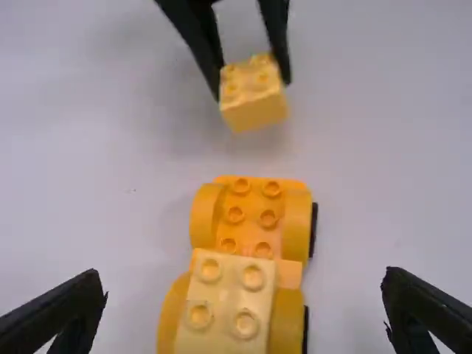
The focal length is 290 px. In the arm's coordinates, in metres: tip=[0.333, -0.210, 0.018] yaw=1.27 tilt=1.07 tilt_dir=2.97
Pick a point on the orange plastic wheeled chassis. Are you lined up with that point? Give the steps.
Orange plastic wheeled chassis: pixel (251, 211)
Going straight down, the gripper lands at: (253, 295)
Offset right in the image ~ -0.003 m
Offset up in the image ~ 0.043 m
Image right, in the arm's axes = (cos(yaw), sin(yaw)) = (cos(1.27), sin(1.27)) = (0.296, 0.955)
Image up, in the arm's axes = (-sin(yaw), cos(yaw)) = (-0.955, 0.296)
Move = offset right * image right + offset up * image up = -0.003 * (0.296, 0.955) + 0.043 * (-0.955, 0.296) = (-0.042, 0.010) m
New position = tip + move = (0.333, -0.210) + (-0.042, 0.010) = (0.291, -0.200) m
Length of the move = sqrt((-0.042)**2 + 0.010**2) = 0.043 m
Lined up (within 0.02 m)? 0.043 >= 0.02, so no
